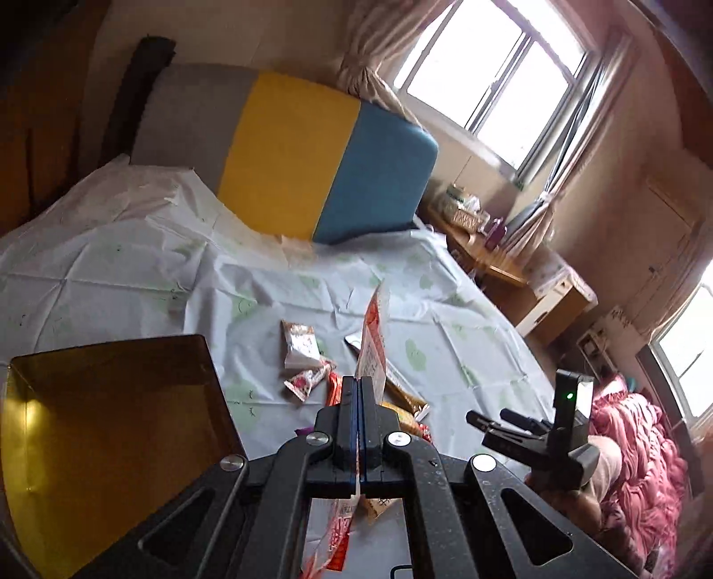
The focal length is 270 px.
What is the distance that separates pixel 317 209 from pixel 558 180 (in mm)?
1499

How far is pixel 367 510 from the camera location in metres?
0.239

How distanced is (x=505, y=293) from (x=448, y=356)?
141.6cm

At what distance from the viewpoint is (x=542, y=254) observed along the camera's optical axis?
1509 millimetres

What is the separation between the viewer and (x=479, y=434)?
410mm

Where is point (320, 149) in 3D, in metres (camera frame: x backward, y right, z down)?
(-0.790, -0.113, -0.536)

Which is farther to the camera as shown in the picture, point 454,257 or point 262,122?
point 454,257

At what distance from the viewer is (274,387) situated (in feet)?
1.047

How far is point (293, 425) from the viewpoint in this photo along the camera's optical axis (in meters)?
0.296

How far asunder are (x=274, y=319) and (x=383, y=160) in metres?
0.770

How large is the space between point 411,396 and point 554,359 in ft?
8.371

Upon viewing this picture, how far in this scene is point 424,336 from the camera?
1.761 feet

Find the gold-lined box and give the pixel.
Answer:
(112, 428)

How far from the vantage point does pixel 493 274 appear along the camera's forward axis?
1061mm

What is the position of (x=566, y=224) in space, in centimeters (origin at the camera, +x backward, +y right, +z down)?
(-160.1, 167.1, -68.2)

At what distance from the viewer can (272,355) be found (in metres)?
0.350

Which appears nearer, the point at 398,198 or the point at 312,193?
the point at 312,193

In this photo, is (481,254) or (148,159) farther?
(481,254)
